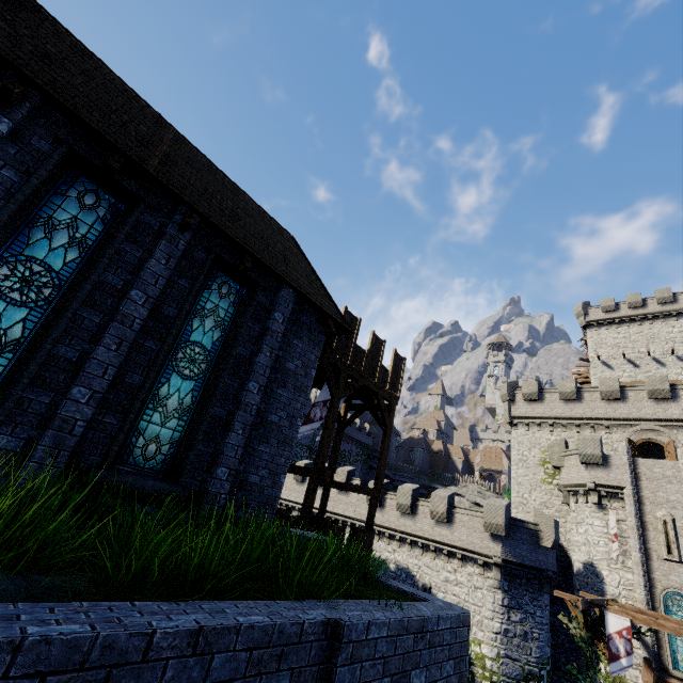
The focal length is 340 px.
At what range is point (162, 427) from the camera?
687 cm

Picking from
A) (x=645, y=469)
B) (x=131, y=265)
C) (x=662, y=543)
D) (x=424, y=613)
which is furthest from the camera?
(x=645, y=469)

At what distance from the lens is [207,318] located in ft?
25.8

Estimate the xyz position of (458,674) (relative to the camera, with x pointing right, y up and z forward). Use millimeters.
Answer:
(1754, -5005, 5125)

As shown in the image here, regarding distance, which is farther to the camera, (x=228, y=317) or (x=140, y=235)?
(x=228, y=317)

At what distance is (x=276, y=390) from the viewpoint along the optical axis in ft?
29.7

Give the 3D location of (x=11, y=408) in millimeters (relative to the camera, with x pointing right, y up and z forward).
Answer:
(-4893, -988, 5059)

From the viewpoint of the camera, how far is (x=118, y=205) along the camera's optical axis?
22.3 ft

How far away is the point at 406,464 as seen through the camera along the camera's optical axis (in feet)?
227

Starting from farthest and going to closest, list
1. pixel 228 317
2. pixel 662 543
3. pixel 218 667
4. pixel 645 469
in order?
pixel 645 469, pixel 662 543, pixel 228 317, pixel 218 667

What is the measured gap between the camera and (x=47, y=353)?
5.45 meters

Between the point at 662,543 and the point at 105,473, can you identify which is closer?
the point at 105,473

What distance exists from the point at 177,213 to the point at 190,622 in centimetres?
707

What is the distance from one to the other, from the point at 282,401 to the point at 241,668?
6.45 metres

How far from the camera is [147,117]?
8.40 metres

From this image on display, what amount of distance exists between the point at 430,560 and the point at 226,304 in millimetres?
25498

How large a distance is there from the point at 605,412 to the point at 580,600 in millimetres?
19383

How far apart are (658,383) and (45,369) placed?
119 ft

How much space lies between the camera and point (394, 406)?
53.6 feet

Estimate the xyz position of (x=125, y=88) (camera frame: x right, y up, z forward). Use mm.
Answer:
(-5359, 6285, 8469)

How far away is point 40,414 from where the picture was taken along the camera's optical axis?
535 centimetres

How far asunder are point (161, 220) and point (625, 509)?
3064cm

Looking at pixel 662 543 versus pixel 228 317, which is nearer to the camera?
pixel 228 317
